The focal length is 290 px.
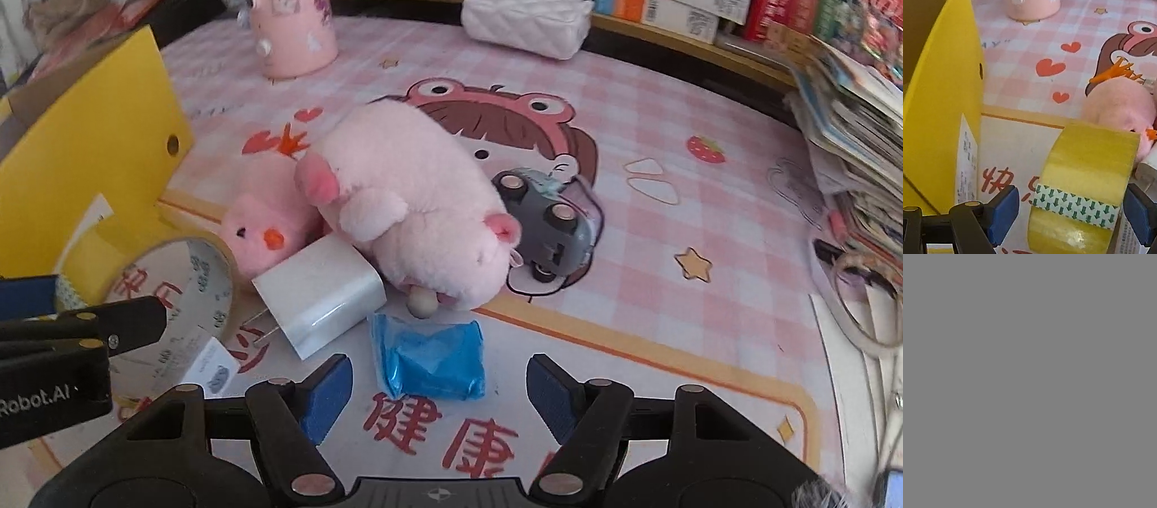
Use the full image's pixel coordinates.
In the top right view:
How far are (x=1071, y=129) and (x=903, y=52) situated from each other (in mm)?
235

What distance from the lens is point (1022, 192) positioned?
8.63 inches

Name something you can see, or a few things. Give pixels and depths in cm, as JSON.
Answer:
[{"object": "tape roll", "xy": [1083, 194], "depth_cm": 12.8}]

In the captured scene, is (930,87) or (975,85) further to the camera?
(975,85)

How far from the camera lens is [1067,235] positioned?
130 millimetres

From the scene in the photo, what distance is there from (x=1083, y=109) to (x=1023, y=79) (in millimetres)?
92

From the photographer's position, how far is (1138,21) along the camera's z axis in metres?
0.365

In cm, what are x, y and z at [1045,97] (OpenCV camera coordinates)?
(1.6, -3.0, 28.5)

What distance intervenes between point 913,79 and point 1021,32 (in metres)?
0.261

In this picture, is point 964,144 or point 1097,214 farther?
point 964,144

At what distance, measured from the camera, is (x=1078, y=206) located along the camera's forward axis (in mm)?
127

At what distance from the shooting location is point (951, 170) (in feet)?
0.562

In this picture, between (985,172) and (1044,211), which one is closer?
(1044,211)

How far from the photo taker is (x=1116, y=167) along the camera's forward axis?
0.131 metres

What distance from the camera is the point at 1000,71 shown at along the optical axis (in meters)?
0.322

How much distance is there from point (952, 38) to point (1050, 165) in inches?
4.98

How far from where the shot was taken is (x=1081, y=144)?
144 millimetres

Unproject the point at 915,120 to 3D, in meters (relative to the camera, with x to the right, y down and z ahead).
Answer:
(-0.056, -0.003, 0.131)
